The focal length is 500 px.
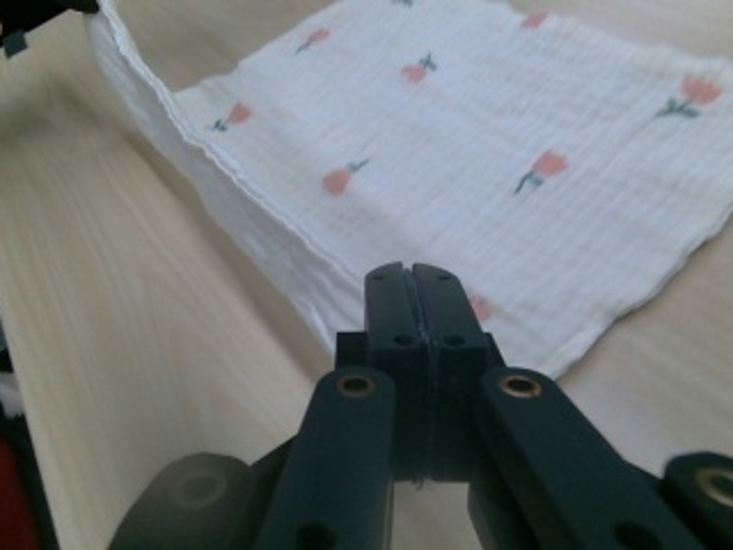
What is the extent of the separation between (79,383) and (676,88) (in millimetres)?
297

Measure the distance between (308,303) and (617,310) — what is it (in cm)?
11.4

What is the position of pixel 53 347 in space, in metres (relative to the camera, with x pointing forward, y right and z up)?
(0.227, -0.144, -0.033)

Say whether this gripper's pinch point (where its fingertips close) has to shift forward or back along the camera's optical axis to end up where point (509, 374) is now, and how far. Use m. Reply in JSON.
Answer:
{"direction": "back", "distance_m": 0.039}

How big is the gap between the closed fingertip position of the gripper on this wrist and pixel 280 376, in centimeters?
9.4

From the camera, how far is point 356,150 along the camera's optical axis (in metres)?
0.254

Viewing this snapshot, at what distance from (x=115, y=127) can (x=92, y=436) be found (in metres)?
0.215

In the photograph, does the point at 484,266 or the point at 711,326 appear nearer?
the point at 711,326

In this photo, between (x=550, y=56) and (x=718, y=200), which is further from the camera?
(x=550, y=56)

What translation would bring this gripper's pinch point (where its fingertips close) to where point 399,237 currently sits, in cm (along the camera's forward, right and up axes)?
(10.2, 0.6, 2.3)

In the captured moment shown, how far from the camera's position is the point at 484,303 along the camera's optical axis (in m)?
0.187

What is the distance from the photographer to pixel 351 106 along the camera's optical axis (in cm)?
27.5

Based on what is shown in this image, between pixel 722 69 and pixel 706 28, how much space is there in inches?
1.33

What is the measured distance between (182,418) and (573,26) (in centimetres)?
27.8

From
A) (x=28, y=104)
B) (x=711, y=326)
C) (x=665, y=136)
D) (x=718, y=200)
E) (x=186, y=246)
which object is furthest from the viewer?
(x=28, y=104)

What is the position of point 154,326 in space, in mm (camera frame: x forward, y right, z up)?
(219, -94, -23)

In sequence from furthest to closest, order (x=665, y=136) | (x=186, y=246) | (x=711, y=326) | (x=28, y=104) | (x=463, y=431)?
(x=28, y=104)
(x=186, y=246)
(x=665, y=136)
(x=711, y=326)
(x=463, y=431)

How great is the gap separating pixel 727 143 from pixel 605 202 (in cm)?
5.8

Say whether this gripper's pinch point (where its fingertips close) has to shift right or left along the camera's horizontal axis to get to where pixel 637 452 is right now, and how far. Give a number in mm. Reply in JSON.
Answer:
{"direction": "right", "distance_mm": 73}

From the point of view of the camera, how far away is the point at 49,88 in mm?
389

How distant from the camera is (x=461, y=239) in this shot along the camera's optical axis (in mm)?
206

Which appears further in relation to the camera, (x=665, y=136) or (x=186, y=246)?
(x=186, y=246)

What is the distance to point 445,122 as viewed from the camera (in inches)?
9.82

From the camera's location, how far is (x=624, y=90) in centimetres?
23.5

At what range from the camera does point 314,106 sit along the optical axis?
28.3cm

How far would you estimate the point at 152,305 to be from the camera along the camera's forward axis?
226 mm

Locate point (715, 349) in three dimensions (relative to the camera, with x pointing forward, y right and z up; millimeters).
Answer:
(159, 112, -24)
